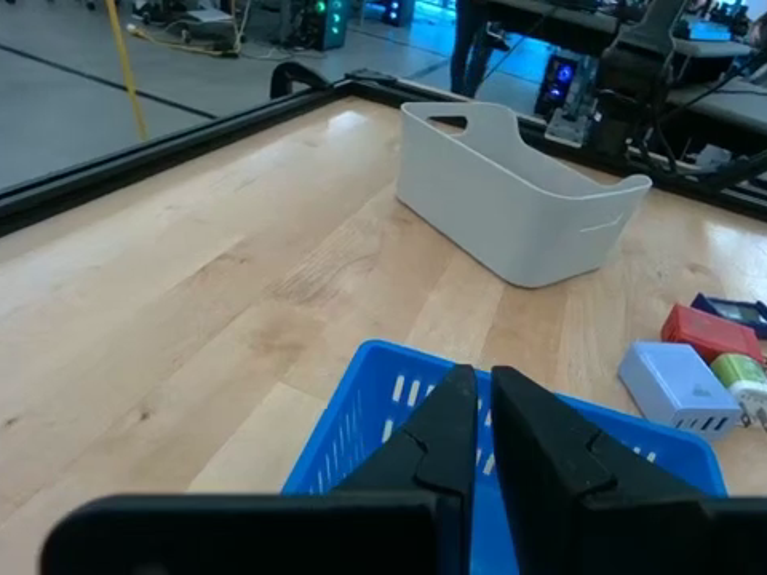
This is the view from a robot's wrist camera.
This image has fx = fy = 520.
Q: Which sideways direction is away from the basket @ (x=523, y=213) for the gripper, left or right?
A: Left.
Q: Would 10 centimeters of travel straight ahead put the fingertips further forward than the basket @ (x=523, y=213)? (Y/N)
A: N.
